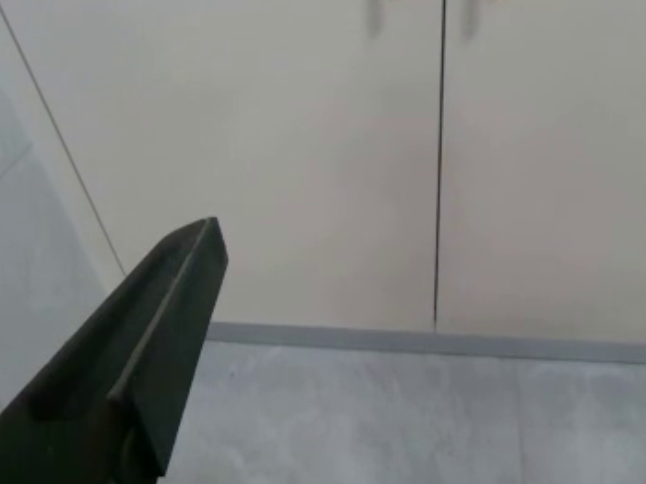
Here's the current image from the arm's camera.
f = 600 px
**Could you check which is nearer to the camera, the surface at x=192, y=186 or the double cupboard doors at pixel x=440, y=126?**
double cupboard doors at pixel x=440, y=126

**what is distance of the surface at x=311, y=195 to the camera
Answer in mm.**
671

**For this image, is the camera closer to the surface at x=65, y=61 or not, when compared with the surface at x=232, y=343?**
Yes

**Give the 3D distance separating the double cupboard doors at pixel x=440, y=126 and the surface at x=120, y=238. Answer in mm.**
413

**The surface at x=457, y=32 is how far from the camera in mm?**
517

